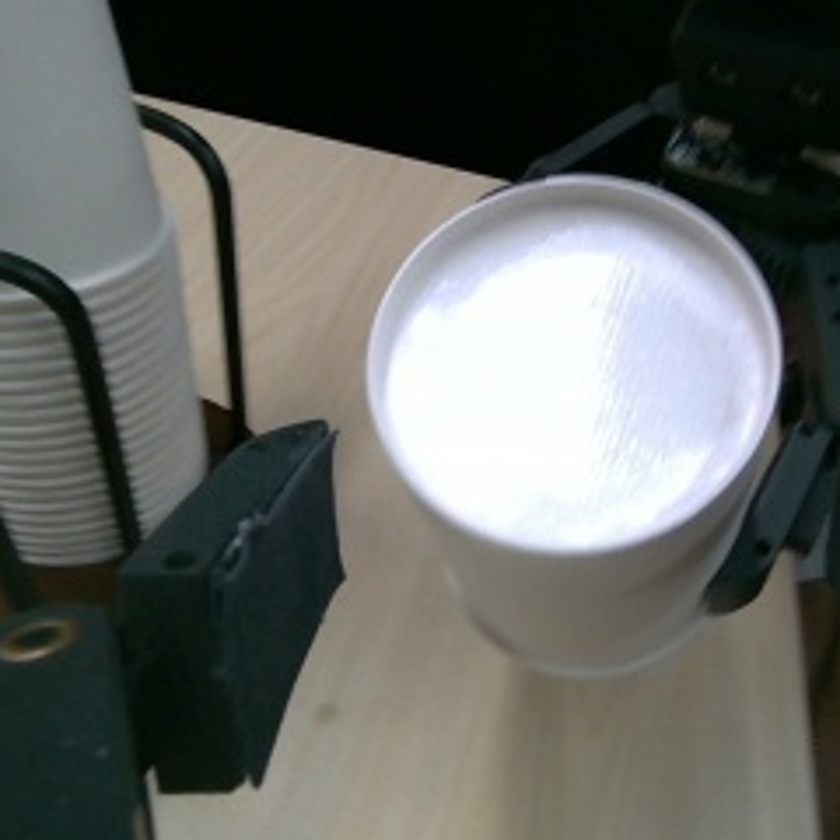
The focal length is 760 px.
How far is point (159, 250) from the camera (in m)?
0.200
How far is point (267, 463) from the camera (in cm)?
9.0
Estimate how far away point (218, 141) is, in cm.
50.1
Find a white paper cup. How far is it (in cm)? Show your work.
Location: (575, 358)
Edge pixels: (420, 503), (778, 327)
Apparent size = √((778 - 420)² + (503 - 327)²) = 399 px
Actual size ≈ 5.1 cm
Depth = focal length × actual size / apparent size = 760 × 5.1 / 399 = 9.7 cm
